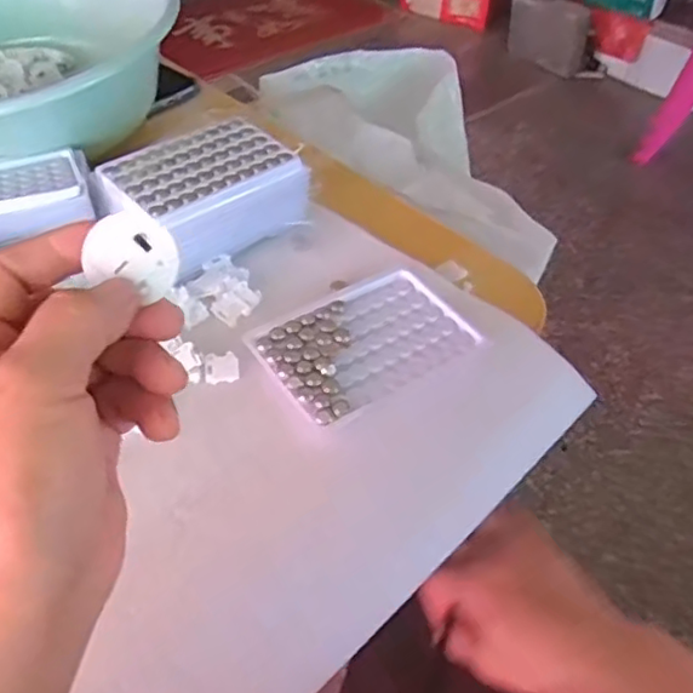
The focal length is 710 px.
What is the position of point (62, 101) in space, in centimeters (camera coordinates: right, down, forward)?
(-21.7, -18.8, 54.2)

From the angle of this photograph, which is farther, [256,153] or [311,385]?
[256,153]

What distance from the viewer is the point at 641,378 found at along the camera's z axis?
57.23 inches

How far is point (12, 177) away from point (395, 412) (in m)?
0.331

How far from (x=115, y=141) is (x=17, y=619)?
493 millimetres

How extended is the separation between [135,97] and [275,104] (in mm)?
242

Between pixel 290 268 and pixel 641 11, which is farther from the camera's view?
pixel 641 11

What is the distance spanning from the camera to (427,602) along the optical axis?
0.434 m

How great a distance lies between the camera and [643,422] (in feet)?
4.431

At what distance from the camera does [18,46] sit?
2.244 feet

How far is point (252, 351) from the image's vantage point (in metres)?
0.441

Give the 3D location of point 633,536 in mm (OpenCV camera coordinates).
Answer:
(480, 317, 1186)

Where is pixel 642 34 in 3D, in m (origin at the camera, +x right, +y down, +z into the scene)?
(0.972, -1.024, 2.324)

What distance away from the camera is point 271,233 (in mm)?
523

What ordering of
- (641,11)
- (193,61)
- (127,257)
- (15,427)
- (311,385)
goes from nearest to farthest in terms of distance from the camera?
(15,427)
(127,257)
(311,385)
(641,11)
(193,61)

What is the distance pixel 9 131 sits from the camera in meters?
0.538

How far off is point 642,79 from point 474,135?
2.024 feet

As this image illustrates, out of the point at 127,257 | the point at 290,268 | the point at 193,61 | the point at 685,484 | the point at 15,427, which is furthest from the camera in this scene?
the point at 193,61

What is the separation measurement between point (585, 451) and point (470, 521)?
986mm

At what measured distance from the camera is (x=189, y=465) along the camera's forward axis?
1.274 feet

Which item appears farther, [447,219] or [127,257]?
[447,219]

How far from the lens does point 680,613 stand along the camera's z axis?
1124mm

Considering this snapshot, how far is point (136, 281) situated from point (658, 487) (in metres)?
1.207
